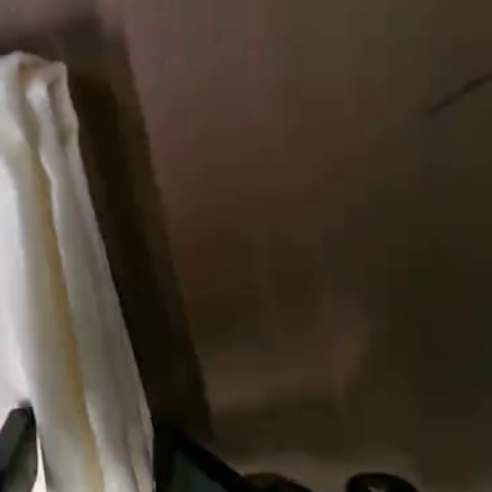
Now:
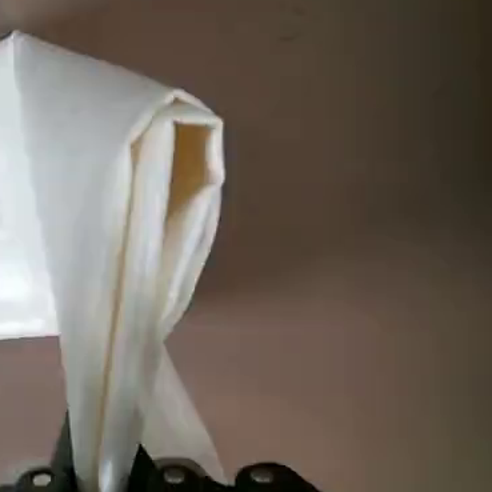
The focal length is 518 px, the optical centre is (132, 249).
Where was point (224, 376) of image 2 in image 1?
out of view
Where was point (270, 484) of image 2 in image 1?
on the gripper
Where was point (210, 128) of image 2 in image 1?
moved
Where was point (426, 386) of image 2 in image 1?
out of view
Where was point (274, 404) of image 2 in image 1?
out of view
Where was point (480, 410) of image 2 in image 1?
out of view
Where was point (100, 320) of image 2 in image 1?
moved
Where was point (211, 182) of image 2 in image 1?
moved
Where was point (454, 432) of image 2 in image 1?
out of view
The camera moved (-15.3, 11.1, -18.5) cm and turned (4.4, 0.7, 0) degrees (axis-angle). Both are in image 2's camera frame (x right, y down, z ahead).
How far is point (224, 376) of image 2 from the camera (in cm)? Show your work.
In image 1: out of view, so can't triangulate
Estimated depth ~ 43.9 cm
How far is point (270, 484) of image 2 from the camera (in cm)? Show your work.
In image 1: it moves with the camera, so can't triangulate
Estimated depth ~ 10.1 cm
